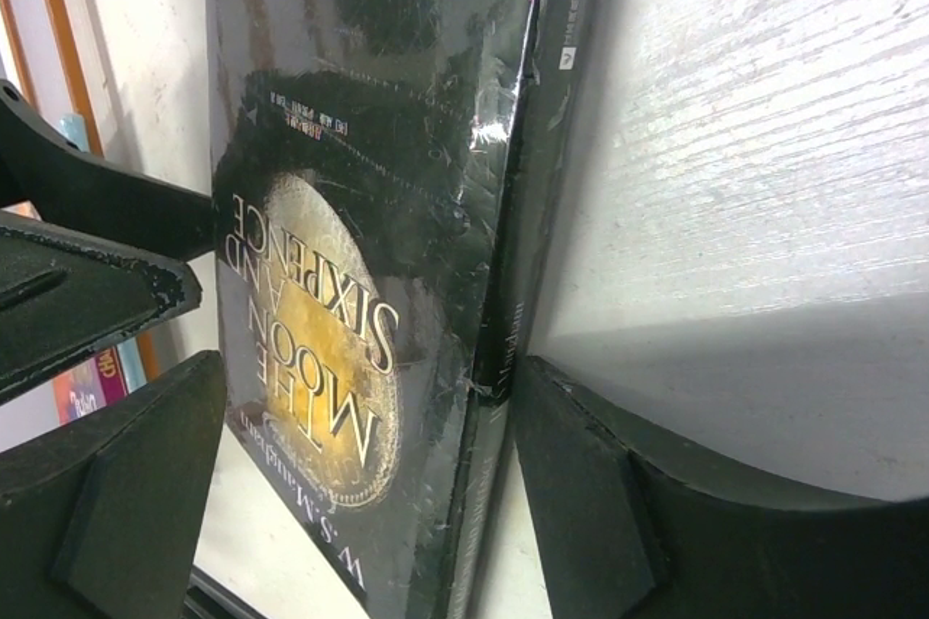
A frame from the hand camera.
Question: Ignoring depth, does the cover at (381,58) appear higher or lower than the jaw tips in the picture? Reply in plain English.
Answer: The cover at (381,58) is higher in the picture.

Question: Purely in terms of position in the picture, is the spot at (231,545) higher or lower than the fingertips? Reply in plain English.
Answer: The spot at (231,545) is lower in the picture.

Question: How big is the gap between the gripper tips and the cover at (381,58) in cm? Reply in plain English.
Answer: Distance from the claw tips to the cover at (381,58) is estimated at 7.2 cm.

